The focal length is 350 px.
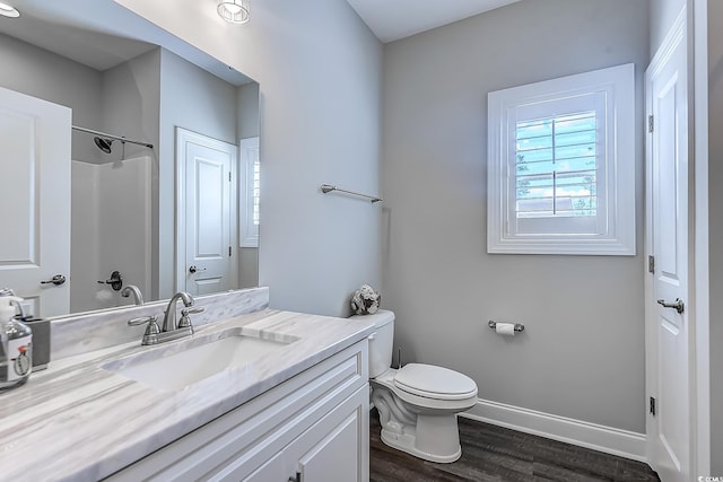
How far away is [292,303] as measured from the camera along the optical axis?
176 centimetres

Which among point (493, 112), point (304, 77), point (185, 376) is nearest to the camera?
point (185, 376)

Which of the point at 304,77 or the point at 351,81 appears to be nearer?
the point at 304,77

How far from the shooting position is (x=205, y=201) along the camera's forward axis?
1369mm

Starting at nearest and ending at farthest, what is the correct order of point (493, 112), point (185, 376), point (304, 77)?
point (185, 376)
point (304, 77)
point (493, 112)

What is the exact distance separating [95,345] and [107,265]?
0.23 meters

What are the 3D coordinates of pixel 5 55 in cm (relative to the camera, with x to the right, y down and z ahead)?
(-88, -46, 86)

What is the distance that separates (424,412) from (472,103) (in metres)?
1.94

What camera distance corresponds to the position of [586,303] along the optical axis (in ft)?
6.62

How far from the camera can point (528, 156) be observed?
214 centimetres

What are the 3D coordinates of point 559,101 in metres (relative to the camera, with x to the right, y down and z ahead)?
(1.18, -0.83, 2.07)

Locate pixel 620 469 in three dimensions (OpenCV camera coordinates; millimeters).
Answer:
(1340, 1179, 1802)

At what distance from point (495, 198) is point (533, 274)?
532 millimetres

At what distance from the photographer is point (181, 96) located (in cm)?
129

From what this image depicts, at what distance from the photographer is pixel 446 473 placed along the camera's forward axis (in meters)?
1.76

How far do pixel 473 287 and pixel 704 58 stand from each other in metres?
1.53

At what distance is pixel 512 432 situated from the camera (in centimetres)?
214

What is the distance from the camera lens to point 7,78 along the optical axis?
2.81 ft

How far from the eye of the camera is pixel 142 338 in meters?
1.07

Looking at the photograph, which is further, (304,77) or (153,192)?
(304,77)

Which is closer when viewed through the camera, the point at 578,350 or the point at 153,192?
the point at 153,192

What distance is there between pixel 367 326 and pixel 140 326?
0.74 metres

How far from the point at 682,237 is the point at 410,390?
1.36m
